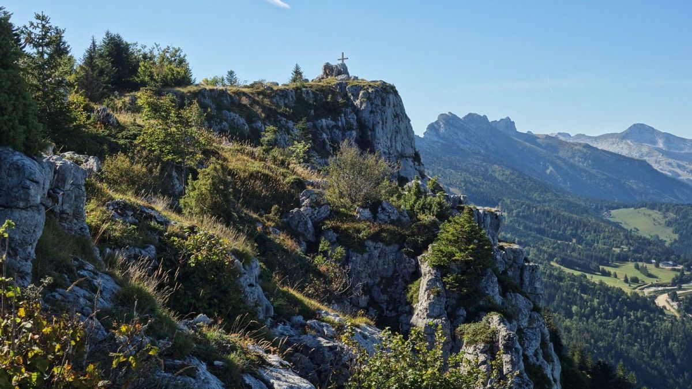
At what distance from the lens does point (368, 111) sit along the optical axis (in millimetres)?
64500

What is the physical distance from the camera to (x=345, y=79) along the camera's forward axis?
74.1 metres

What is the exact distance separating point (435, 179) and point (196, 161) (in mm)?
17359

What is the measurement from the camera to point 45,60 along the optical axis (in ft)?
48.4

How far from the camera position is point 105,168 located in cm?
1627

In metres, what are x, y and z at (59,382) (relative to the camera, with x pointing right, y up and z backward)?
(-2.59, -1.70, -3.69)

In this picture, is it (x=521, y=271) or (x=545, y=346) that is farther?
(x=521, y=271)

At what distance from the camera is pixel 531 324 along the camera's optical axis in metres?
20.4

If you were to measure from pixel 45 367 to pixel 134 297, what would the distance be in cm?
378

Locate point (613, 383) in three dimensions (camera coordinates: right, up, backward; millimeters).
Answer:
(26006, -18336, -39656)

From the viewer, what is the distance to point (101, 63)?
38.3m

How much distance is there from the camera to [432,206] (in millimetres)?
25078

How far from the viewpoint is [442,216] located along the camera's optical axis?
81.9ft

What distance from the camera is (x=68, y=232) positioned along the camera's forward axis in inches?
321

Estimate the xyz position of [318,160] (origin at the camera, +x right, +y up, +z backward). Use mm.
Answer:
(-3173, 3893, -46344)

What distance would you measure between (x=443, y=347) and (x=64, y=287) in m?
14.5

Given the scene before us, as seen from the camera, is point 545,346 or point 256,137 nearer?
point 545,346

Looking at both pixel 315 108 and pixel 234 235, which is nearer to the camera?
pixel 234 235

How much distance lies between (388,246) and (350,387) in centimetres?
1494

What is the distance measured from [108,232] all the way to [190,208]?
6.20 metres

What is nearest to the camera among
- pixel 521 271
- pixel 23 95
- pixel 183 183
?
pixel 23 95

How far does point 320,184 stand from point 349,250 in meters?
6.83

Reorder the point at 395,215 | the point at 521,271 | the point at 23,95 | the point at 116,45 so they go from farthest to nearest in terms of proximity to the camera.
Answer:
1. the point at 116,45
2. the point at 521,271
3. the point at 395,215
4. the point at 23,95
